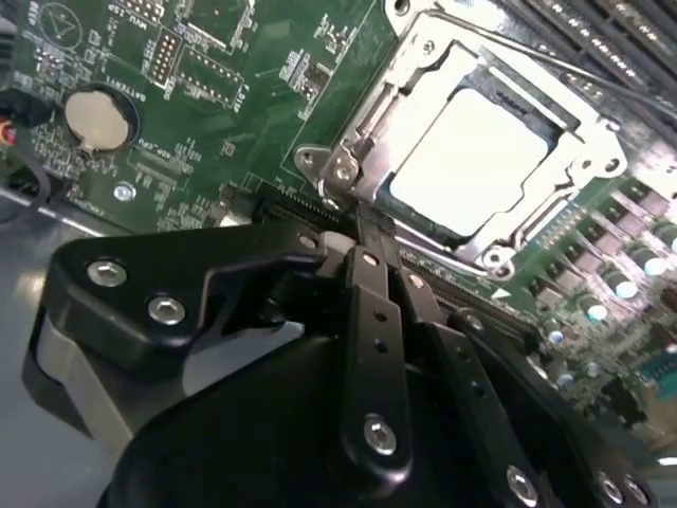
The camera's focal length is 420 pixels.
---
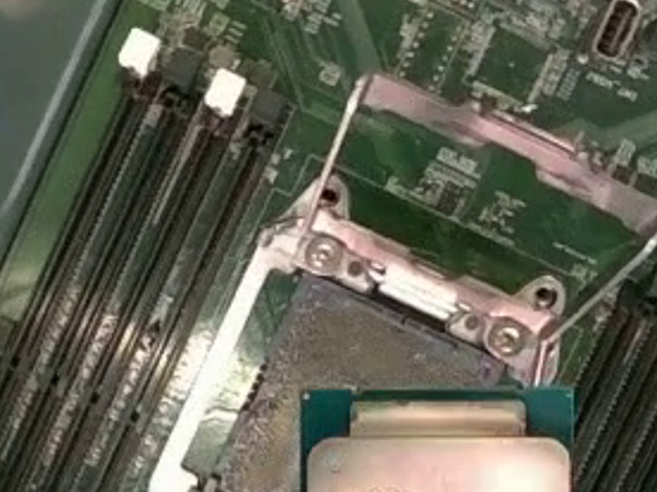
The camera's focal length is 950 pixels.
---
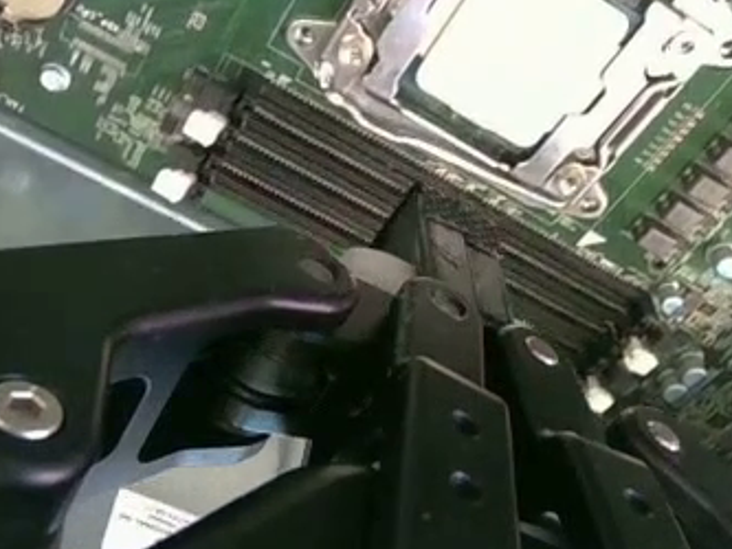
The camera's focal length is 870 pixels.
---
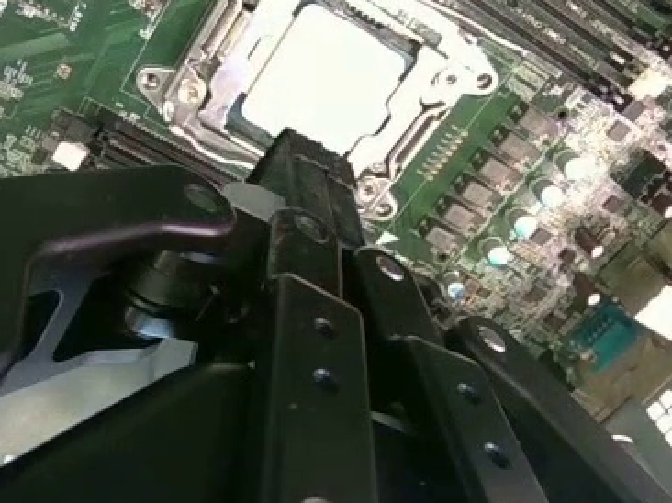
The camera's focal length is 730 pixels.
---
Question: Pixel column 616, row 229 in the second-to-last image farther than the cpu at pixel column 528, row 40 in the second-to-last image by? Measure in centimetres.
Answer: 4.2

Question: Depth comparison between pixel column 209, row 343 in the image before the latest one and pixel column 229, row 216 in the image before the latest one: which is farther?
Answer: pixel column 229, row 216 in the image before the latest one

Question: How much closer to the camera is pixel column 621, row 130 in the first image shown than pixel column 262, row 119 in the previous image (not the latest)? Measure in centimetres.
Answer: 9.8

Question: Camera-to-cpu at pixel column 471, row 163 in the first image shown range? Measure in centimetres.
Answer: 14.3

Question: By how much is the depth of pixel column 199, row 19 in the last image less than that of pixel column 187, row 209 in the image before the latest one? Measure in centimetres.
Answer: 3.7

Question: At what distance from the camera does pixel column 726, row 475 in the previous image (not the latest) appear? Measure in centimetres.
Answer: 11.8

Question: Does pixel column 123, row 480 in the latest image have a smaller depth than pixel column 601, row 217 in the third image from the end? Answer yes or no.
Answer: Yes.

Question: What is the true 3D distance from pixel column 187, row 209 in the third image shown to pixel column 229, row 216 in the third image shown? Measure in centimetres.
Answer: 1.2

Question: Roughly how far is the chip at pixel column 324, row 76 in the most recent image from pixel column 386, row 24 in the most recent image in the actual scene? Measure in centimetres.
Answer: 2.5

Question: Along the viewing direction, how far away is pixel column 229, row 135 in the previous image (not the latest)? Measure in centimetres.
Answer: 24.2

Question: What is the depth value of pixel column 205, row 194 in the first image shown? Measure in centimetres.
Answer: 15.9

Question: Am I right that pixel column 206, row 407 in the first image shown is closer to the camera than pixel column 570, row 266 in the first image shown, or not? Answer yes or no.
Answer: Yes.

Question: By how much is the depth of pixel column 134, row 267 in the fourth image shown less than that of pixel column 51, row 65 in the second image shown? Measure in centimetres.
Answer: 10.1

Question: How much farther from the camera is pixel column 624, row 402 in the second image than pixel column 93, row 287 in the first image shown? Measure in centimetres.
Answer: 15.1

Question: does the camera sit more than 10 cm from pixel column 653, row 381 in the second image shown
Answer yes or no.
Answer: Yes.

